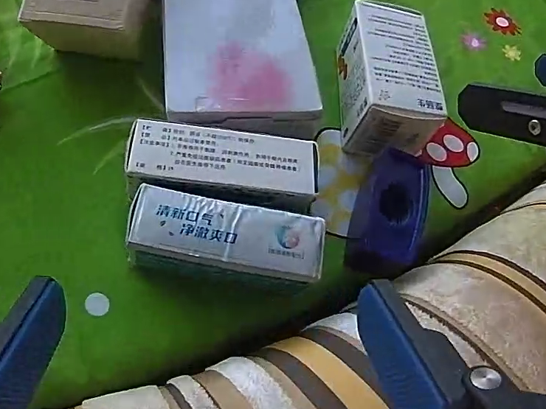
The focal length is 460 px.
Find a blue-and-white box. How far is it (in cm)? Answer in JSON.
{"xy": [225, 236], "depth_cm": 15.8}
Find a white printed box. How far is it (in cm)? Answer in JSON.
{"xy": [221, 163], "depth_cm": 17.0}
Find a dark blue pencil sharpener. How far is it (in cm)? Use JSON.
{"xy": [387, 211], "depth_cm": 18.0}
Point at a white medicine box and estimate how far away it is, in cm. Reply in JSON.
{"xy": [391, 78], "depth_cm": 18.9}
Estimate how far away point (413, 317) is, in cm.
9.1
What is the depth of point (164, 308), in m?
0.176
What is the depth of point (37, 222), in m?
0.186
